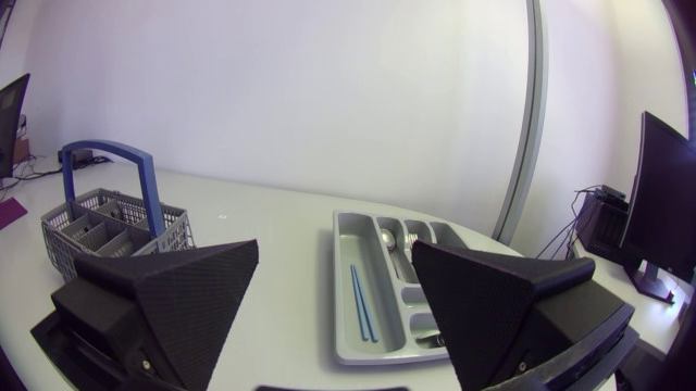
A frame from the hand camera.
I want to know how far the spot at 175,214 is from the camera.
0.287 metres
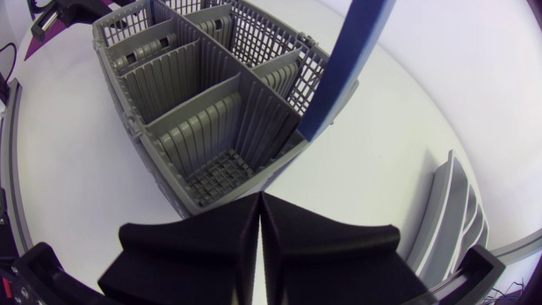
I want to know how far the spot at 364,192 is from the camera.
0.242 metres
